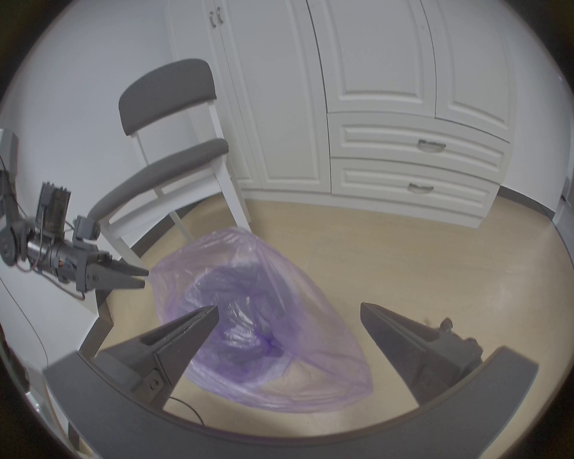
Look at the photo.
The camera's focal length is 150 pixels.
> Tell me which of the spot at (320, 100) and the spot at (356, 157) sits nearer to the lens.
The spot at (320, 100)
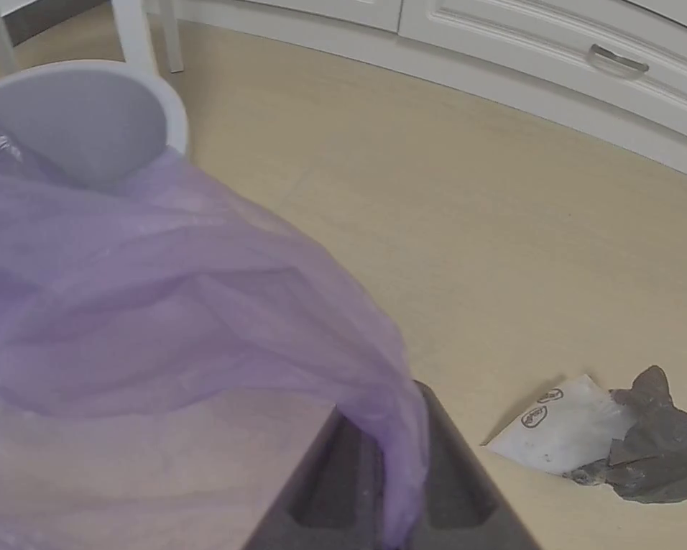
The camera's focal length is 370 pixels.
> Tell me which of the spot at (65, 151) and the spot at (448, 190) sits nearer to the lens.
The spot at (65, 151)
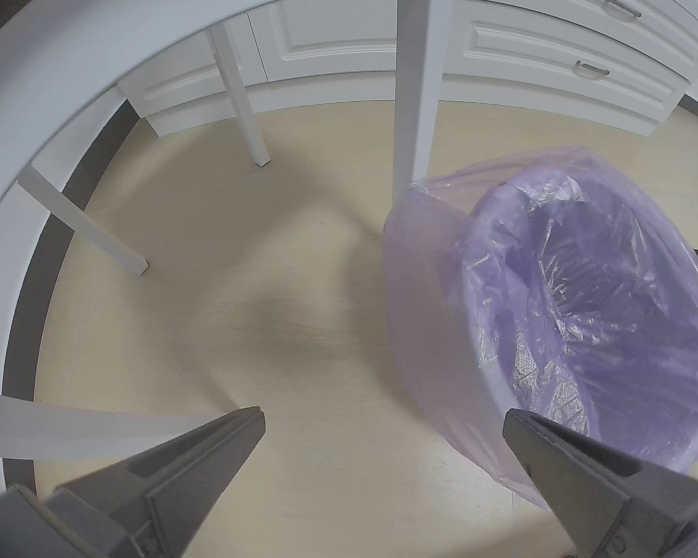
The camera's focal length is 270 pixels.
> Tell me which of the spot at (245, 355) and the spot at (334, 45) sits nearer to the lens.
The spot at (245, 355)
